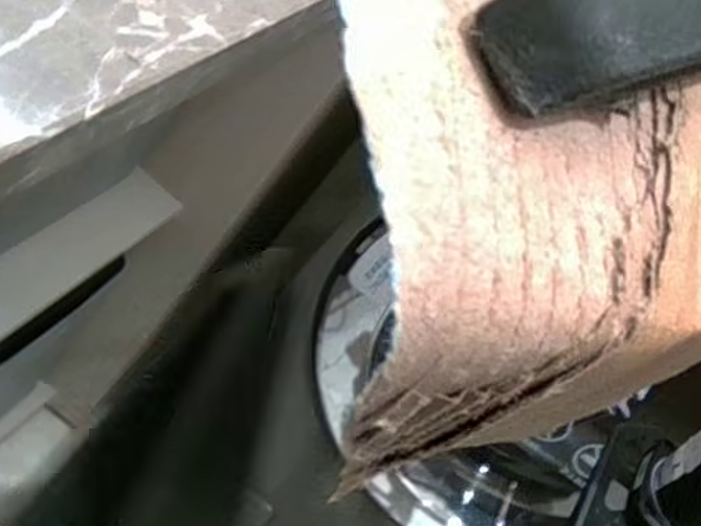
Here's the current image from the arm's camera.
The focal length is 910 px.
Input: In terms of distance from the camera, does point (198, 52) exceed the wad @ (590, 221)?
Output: Yes.
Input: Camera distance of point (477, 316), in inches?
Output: 3.0 in.
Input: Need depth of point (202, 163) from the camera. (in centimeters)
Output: 96.9 cm.
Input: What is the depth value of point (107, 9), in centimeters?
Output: 51.2 cm.
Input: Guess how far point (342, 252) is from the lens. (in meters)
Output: 0.960 m.
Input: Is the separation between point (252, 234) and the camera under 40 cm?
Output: No.
